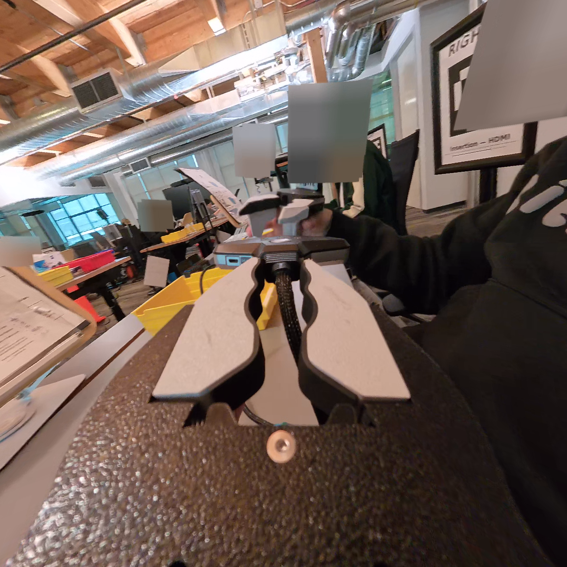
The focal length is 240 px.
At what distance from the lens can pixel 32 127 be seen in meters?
3.405

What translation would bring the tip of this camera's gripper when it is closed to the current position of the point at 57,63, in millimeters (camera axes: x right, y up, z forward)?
(-3279, 3178, 3312)

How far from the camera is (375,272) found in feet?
1.395

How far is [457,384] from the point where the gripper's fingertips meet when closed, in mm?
226

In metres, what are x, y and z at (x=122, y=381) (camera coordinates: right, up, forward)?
(-0.044, -0.027, 0.066)

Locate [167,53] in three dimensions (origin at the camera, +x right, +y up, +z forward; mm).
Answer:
(-1667, 3316, 3431)

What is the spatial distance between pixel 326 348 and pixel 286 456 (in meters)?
0.032

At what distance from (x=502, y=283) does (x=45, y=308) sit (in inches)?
28.97

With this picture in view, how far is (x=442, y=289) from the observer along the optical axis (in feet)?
1.344

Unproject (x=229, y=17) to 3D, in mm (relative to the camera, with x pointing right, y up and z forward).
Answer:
(-721, 3575, 3198)

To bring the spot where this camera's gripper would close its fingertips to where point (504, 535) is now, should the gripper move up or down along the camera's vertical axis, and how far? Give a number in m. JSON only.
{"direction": "down", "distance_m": 0.054}

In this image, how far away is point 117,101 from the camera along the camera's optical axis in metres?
3.139

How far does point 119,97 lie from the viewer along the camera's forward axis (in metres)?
3.066

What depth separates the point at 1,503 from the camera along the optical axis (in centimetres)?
29.7

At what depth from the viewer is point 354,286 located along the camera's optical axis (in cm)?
86.1

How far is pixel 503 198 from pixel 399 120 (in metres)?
5.074

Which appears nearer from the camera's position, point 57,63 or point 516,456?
point 516,456

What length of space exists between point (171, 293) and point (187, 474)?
0.657 metres

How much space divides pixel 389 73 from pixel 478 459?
6149 millimetres

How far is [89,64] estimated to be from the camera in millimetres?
3585

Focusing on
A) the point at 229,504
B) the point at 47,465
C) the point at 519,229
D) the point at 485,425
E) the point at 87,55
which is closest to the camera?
the point at 229,504

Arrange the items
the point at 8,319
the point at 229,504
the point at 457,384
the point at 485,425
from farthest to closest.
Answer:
the point at 8,319 → the point at 457,384 → the point at 485,425 → the point at 229,504

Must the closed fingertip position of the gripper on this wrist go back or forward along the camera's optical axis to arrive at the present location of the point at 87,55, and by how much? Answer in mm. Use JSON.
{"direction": "forward", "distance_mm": 3312}

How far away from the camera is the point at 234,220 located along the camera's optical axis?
135.9cm

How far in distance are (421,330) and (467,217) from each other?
0.637 feet

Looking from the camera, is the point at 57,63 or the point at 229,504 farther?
the point at 57,63

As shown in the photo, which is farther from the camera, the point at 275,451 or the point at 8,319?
the point at 8,319
